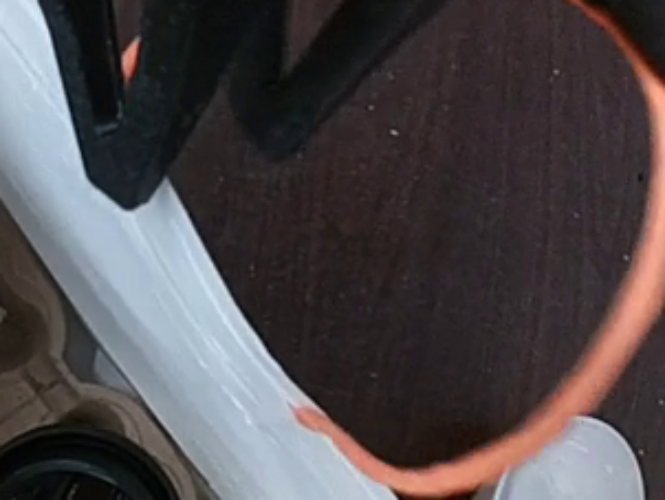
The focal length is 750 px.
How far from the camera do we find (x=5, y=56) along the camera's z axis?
0.569ft

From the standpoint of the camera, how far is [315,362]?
0.426 metres

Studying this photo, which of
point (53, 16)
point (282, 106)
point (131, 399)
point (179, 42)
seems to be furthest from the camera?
point (131, 399)

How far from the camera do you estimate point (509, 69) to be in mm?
515

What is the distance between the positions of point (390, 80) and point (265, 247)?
0.467 feet

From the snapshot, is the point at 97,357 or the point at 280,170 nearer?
the point at 97,357

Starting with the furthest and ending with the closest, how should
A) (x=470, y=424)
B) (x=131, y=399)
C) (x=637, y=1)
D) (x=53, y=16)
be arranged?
(x=470, y=424) → (x=131, y=399) → (x=53, y=16) → (x=637, y=1)

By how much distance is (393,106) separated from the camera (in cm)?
47.5

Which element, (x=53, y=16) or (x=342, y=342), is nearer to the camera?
(x=53, y=16)

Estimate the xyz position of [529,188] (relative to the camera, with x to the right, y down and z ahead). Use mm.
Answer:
(136, -42, 502)

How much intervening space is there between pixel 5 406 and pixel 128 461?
0.396 feet

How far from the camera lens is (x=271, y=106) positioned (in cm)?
16.7

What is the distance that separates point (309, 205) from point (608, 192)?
0.236 m

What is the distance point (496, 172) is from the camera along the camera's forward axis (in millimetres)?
494

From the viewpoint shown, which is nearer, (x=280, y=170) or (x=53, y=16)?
(x=53, y=16)

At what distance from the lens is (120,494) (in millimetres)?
266

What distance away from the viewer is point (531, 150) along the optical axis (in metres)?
0.508

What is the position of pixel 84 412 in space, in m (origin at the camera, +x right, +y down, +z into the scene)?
(-0.129, 0.086, 0.370)

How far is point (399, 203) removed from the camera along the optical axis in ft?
1.521

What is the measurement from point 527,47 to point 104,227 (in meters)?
0.422

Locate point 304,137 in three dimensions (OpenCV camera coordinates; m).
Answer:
(-0.006, -0.025, 0.166)

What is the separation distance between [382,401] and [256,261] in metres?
0.111

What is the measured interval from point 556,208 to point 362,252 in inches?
6.05
